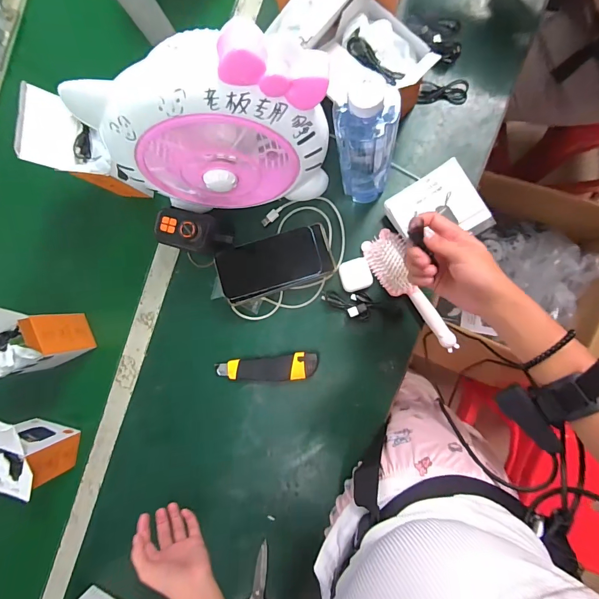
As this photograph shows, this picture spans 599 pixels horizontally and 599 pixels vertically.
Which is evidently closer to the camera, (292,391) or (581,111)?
(292,391)

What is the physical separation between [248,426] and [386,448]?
0.22 m

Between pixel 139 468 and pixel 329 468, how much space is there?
308 millimetres

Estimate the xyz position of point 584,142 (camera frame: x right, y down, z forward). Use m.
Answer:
(0.670, -0.368, 0.887)

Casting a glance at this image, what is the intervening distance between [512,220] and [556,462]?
856 millimetres

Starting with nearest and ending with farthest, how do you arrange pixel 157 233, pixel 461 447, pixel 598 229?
pixel 461 447, pixel 157 233, pixel 598 229

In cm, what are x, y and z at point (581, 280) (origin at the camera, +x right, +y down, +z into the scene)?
(67.2, -4.6, 89.3)

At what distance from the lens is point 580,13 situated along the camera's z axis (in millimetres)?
641

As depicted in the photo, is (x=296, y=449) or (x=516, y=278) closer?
(x=296, y=449)

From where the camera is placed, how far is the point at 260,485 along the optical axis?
1.823 ft

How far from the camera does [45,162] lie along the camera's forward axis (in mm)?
492

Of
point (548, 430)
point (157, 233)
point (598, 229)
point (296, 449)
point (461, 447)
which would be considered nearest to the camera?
point (548, 430)

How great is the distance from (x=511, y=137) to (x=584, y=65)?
45.1 cm

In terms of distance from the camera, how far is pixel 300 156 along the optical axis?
432 millimetres

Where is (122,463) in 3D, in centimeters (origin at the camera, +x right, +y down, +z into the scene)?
(-29.5, 27.2, 59.4)

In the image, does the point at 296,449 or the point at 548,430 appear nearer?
the point at 548,430

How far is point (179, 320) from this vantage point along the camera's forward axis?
0.58 metres

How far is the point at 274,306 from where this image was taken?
22.05 inches

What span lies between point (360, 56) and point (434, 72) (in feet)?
0.48

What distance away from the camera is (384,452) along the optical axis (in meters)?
0.43

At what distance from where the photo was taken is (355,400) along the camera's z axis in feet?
1.80

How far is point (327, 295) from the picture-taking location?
53.8 cm

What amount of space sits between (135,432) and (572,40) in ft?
3.28
